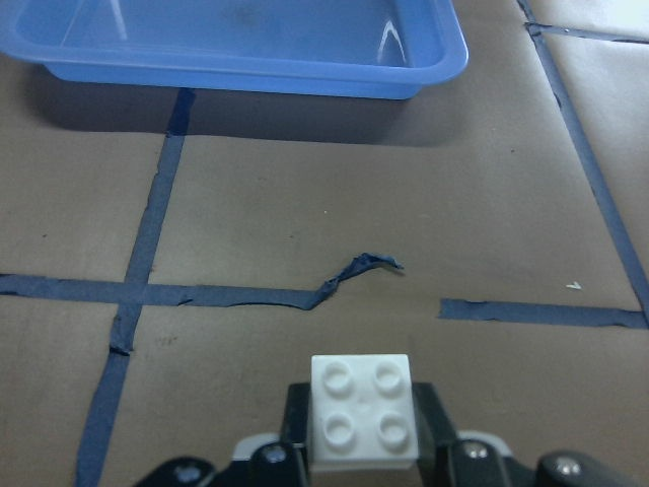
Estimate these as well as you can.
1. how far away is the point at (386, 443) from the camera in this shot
around 13.8 cm
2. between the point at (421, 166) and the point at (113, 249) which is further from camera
the point at (421, 166)
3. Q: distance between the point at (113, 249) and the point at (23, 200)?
around 5.3 cm
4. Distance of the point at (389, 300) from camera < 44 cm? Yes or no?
yes
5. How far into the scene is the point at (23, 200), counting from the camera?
around 22.2 cm
